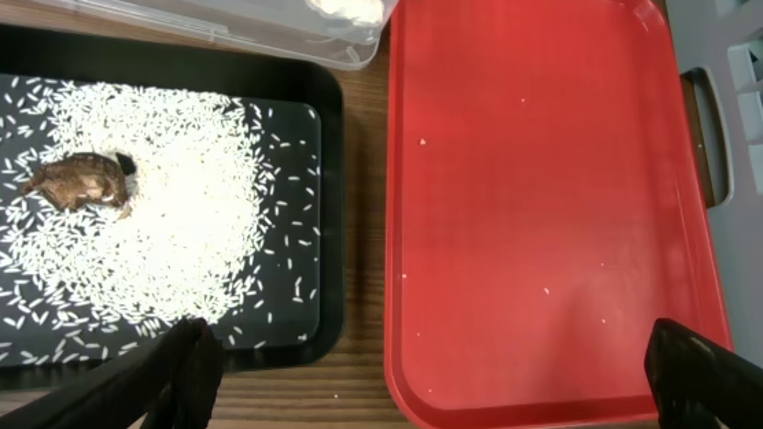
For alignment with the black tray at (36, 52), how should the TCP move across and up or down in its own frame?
Move 0.228 m to the left and 0.029 m up.
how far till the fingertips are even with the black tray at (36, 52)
0.189 m.
